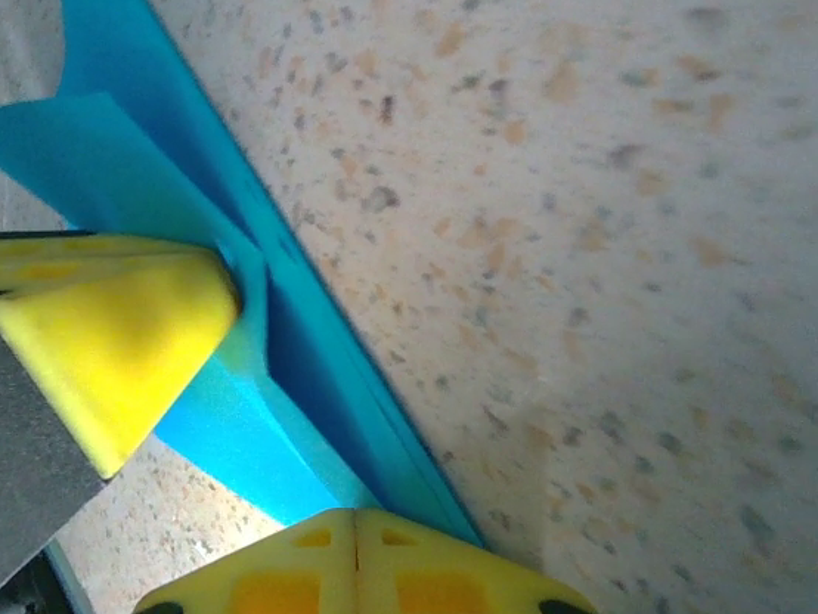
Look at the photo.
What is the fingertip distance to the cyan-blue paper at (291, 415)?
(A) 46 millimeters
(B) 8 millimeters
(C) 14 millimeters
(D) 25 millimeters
D
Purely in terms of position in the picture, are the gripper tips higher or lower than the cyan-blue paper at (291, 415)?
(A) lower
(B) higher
A
